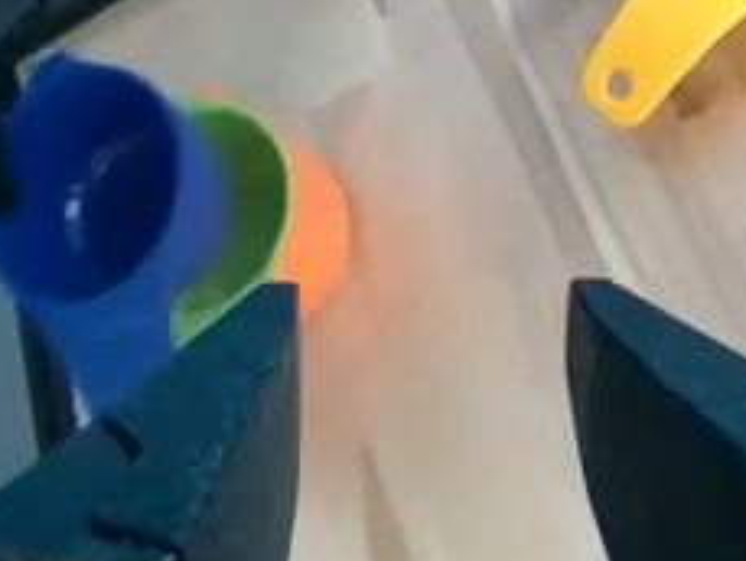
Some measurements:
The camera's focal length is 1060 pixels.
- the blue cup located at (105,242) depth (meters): 0.36
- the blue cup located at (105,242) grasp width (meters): 0.08
